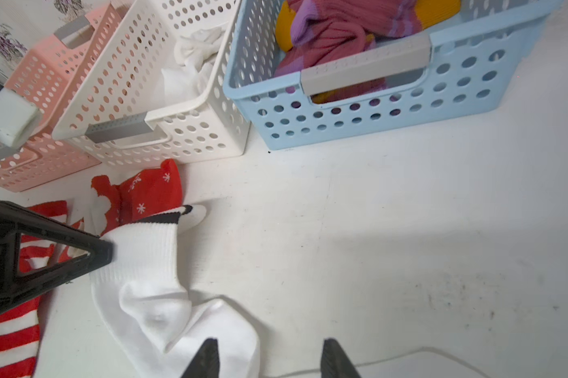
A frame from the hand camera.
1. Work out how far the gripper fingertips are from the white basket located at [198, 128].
roughly 205 millimeters
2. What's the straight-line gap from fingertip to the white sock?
Something like 149 millimeters.
